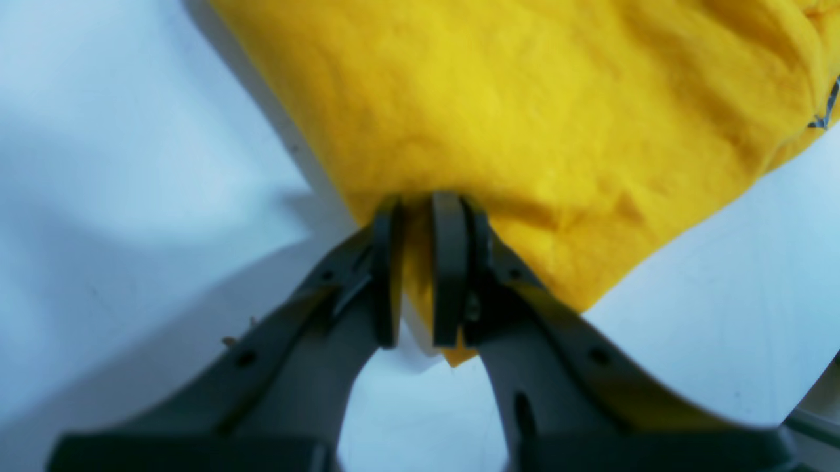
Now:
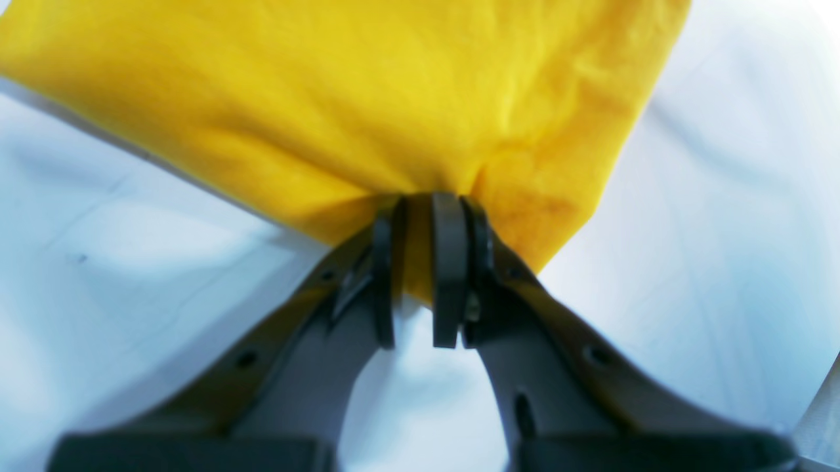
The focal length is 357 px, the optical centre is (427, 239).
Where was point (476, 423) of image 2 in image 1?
hidden
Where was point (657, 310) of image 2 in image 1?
[709, 264]
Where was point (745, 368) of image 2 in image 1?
[778, 324]
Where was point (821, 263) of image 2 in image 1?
out of view
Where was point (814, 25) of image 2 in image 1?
out of view
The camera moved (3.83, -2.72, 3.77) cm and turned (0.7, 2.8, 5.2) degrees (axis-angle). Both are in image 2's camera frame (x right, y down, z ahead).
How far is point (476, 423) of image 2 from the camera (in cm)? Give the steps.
In image 1: hidden, so can't triangulate
Depth by eye ~ 12.8 cm
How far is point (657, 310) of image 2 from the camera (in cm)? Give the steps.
In image 1: (709, 264)
Lens distortion: small
Corrected for the turn = (709, 264) rotated by (-0.7, -2.8, -5.2) degrees = (683, 243)
Parallax in y = 243 - 310 = -67 px
Pixels from centre = 243 - 239 = 4 px
Depth = (focal length * move down - pixels from centre * move ahead) / parallax = (357 * (-2.72) - 4 * 3.77) / (-67) = (-971.04 - 15.08) / (-67) = -986.12 / (-67) = 14.7 cm
